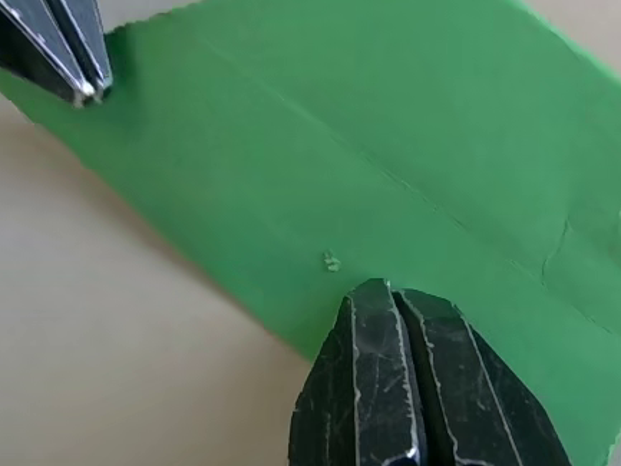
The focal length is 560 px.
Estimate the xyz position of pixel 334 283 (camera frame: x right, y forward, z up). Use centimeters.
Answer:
(0.5, 10.4, -0.9)

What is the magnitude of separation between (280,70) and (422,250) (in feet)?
0.17

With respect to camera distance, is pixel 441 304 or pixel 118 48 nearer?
pixel 441 304

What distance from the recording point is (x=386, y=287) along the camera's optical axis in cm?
9.6

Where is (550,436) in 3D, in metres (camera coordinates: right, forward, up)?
(0.027, 0.062, -0.023)

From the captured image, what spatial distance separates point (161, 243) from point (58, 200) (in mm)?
27

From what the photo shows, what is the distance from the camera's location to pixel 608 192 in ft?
0.34

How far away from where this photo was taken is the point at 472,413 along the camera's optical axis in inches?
2.45

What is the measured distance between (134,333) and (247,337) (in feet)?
0.07

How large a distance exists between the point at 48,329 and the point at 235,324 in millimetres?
38

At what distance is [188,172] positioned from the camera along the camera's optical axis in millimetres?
114

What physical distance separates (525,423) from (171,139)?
8.5 cm

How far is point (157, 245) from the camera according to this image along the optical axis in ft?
0.38

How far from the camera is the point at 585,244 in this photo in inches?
3.85

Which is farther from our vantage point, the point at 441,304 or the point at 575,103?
the point at 575,103

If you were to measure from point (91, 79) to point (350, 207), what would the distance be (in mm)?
53

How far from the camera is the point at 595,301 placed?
0.10 m

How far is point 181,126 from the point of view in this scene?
11.5 cm

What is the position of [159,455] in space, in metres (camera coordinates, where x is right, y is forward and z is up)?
(-0.026, 0.098, -0.038)

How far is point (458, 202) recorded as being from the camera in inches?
4.14
